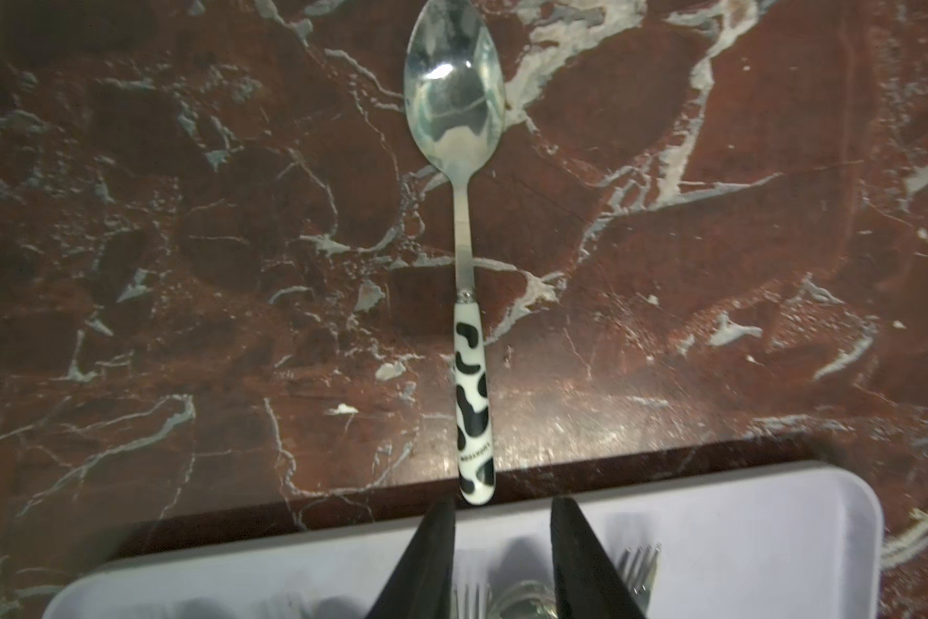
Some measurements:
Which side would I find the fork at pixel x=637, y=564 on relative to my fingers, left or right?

Right.

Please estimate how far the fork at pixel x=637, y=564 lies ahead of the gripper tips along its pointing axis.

1.6 inches.

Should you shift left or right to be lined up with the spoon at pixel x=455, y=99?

Left.

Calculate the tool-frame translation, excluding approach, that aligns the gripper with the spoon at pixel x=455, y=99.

Left 0.6 inches, then up 3.7 inches.

